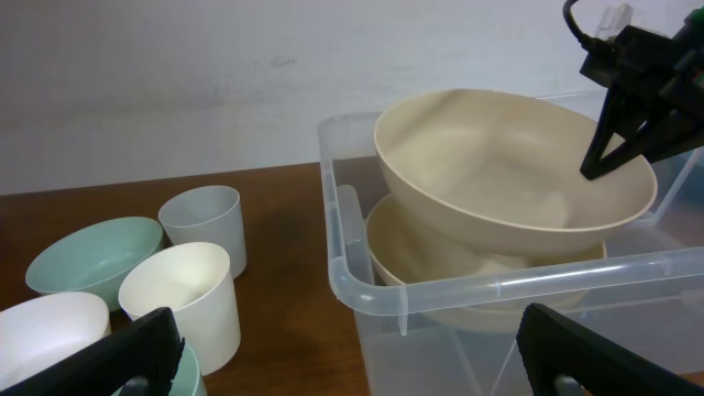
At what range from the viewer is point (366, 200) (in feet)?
1.364

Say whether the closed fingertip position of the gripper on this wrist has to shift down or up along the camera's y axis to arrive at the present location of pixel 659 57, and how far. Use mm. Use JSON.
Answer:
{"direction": "up", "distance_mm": 124}

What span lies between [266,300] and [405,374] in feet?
0.587

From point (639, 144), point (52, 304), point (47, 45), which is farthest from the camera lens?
point (47, 45)

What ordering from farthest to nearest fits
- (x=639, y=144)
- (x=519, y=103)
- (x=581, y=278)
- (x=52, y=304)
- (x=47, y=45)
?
1. (x=47, y=45)
2. (x=519, y=103)
3. (x=52, y=304)
4. (x=639, y=144)
5. (x=581, y=278)

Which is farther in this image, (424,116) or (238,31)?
(238,31)

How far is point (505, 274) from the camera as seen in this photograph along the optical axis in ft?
0.520

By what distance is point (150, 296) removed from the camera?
0.271 metres

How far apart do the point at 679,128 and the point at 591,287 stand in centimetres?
16.3

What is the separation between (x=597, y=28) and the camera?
1.834ft

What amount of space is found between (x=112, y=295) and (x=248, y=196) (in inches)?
9.26

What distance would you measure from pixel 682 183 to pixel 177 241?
50.9 centimetres

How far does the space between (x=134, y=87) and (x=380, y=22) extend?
14.98 inches

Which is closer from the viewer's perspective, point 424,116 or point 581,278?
point 581,278

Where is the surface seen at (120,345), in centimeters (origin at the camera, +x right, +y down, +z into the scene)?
(-4.8, 3.0, 7.2)

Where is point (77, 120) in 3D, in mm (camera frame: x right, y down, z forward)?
(-429, -122, 549)

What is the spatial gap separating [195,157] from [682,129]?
1.982 ft

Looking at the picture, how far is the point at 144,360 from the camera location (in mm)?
80

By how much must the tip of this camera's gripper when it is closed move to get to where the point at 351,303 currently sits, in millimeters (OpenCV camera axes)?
(0, 11, 58)

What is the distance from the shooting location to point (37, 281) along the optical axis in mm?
334

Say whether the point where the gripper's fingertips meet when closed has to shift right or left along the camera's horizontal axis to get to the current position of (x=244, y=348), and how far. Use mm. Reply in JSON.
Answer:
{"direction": "left", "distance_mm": 90}

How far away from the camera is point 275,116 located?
1.892 ft

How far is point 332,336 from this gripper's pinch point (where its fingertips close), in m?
0.225

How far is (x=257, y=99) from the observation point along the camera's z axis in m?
0.560

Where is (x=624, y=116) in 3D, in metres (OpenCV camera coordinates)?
(0.208, -0.064, 0.272)

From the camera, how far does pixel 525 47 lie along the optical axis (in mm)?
566
